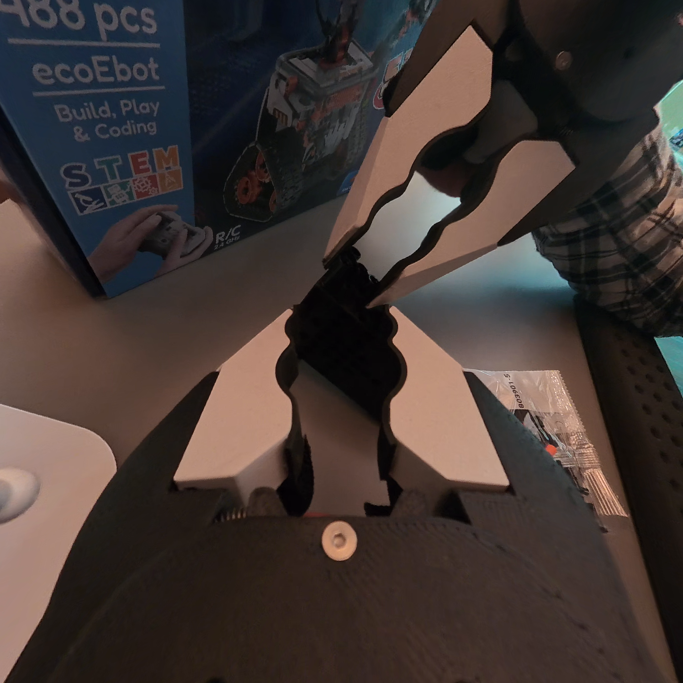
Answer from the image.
Is distance camera to the long black block located at [343, 354] smaller than 7 cm? (Y/N)
N.

Which of the grey table located at [155, 354] or the spot at [196, 52] is the shorter distance from the camera?
spot at [196, 52]

depth from camera for the spot at [478, 69]
Answer in cm. Digits only.
10.8

The spot at [329, 398] — depth (cm)? Digits only.
19.2

